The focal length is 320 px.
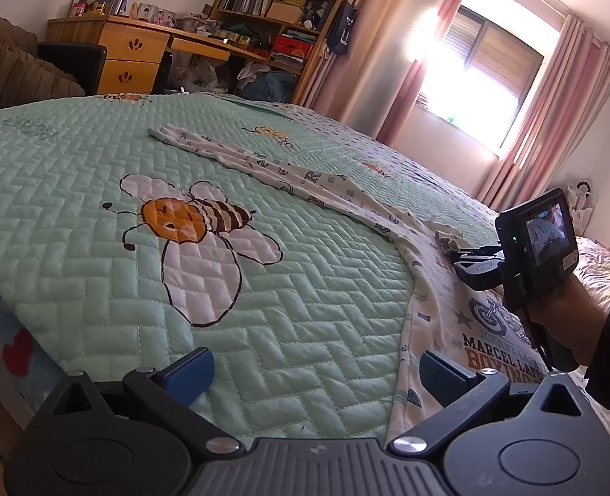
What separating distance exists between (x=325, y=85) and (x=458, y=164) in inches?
48.21

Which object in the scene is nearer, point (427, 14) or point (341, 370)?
point (341, 370)

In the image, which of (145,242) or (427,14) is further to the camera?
(427,14)

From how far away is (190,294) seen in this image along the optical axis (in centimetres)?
17.3

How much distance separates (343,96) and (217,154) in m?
2.123

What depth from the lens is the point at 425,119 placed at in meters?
2.305

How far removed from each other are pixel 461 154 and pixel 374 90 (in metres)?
0.873

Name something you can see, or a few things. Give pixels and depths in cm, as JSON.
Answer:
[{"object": "bed", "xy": [100, 187], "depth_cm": 22.5}]

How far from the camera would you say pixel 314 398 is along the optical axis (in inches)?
5.81

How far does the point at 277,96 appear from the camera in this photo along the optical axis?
2.127 meters

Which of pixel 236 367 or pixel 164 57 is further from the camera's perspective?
pixel 164 57

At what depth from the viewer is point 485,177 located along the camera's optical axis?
231.0cm

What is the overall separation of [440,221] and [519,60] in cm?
317.0

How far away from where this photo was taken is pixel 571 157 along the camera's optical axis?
197.3 cm

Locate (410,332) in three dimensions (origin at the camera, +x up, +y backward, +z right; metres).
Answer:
(-0.061, -0.221, 0.078)

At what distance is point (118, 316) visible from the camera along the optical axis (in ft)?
0.443

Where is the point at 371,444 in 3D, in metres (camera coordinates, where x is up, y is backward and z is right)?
(-0.041, -0.057, 0.014)

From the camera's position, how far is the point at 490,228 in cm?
91.2
